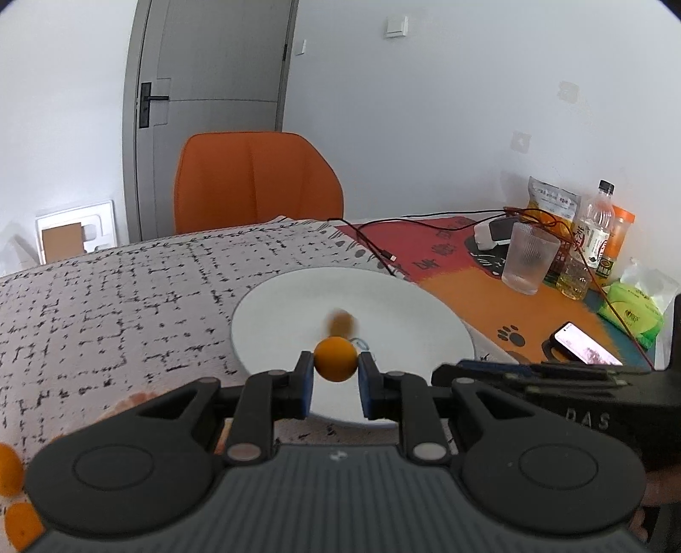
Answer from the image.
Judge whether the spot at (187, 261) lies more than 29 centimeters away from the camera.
Yes.

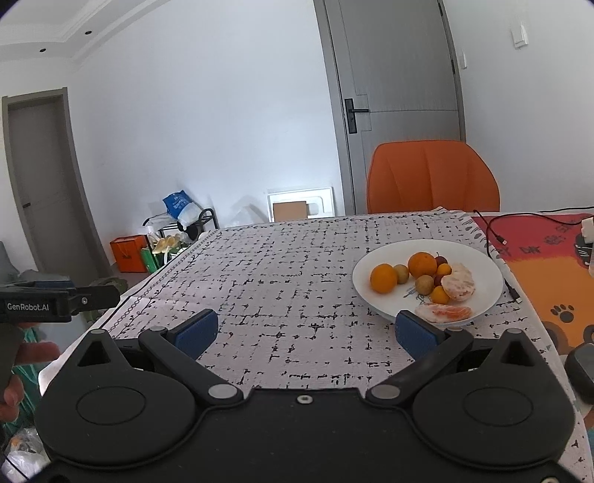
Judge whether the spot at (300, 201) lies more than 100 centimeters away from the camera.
Yes.

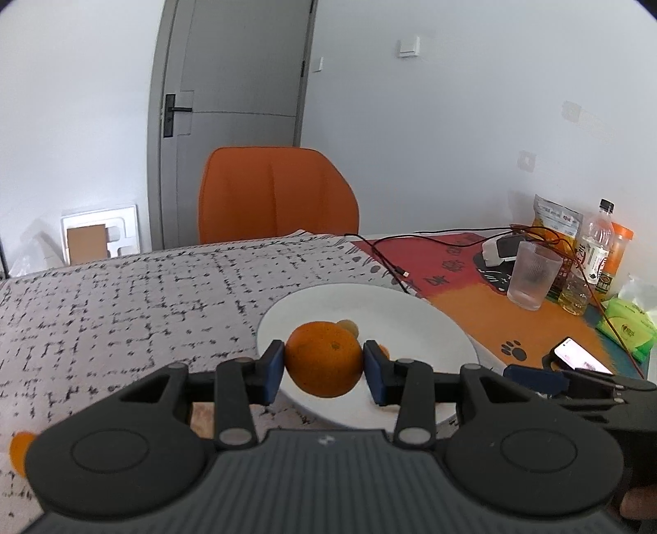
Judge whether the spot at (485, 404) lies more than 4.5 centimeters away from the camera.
Yes.

